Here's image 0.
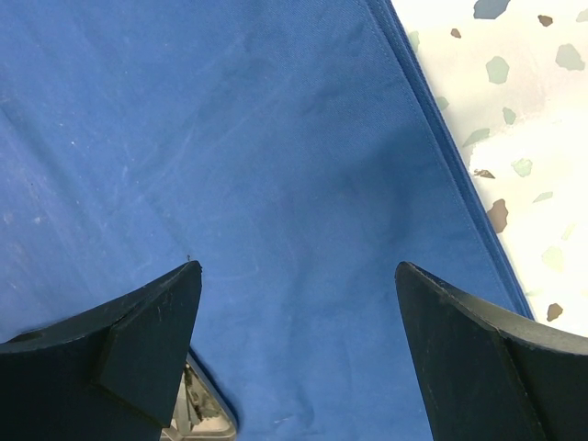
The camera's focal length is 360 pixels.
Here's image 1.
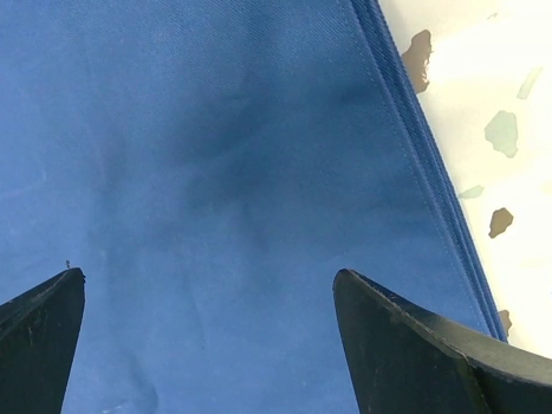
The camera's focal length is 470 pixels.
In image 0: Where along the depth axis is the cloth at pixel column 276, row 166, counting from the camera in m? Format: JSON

{"result_m": 0.216}

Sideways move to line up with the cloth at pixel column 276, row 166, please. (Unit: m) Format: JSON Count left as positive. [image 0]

{"left_m": 0.014}

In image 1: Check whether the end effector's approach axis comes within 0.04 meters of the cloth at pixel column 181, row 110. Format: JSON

{"result": true}

